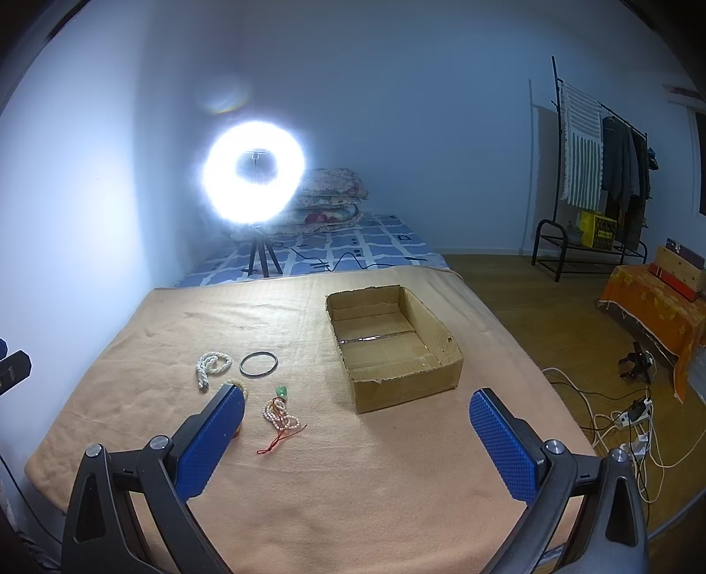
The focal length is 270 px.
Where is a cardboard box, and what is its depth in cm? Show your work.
Position in the image: (398, 353)
Opposite edges: (340, 356), (444, 326)
Size in pixels = √((444 − 340)² + (356 − 326)²) = 108 px
Actual size ≈ 18.6 cm
Depth = focal length × actual size / size in pixels = 270 × 18.6 / 108 = 46.5 cm
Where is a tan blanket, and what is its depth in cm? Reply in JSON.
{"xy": [400, 489], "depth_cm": 25.9}
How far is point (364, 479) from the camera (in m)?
0.275
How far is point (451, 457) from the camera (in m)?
0.291
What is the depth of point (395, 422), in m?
0.348
